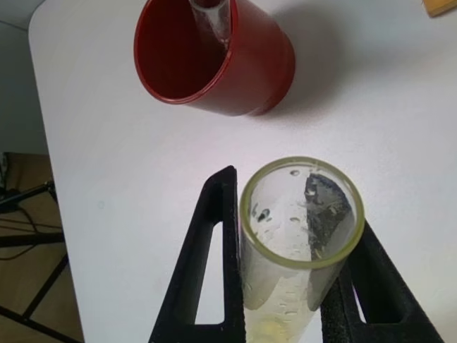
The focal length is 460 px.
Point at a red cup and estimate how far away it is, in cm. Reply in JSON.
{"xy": [232, 82], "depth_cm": 27.6}
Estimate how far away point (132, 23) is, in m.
0.433
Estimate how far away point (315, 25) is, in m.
0.330
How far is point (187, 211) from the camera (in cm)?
39.3
